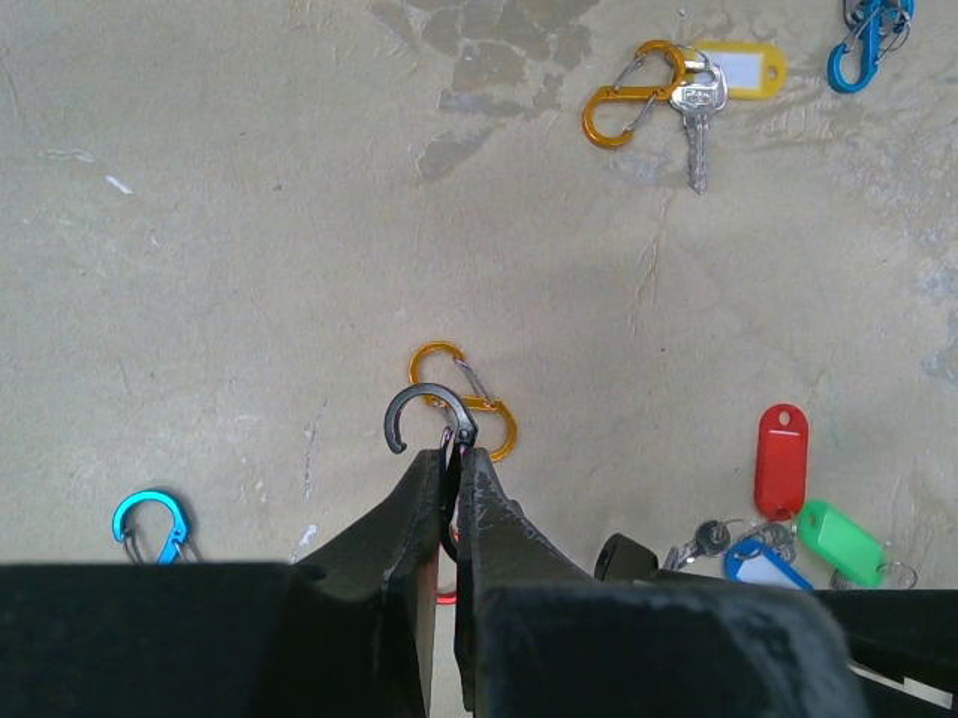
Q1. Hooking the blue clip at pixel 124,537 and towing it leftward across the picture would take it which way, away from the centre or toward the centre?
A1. away from the centre

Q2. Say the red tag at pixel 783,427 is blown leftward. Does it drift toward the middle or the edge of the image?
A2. the middle

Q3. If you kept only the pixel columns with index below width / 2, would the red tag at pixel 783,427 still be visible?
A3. no

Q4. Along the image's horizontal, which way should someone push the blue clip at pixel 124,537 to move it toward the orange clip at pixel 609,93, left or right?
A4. right

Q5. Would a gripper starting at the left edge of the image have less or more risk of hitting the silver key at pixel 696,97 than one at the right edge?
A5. less

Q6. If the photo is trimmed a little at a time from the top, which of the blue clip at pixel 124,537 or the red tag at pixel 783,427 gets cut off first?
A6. the red tag

